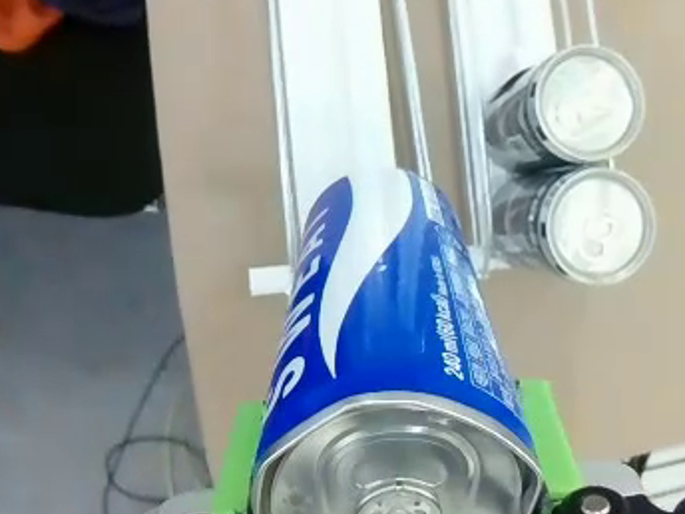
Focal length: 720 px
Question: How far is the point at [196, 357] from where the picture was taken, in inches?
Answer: It's roughly 19 in from the lens.

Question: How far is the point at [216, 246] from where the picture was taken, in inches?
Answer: It's roughly 18 in from the lens.

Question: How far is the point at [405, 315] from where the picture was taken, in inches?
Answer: It's roughly 5 in from the lens.

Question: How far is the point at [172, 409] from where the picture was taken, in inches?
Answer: It's roughly 55 in from the lens.

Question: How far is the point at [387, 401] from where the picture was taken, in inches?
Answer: It's roughly 4 in from the lens.

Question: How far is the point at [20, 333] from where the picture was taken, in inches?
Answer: It's roughly 55 in from the lens.

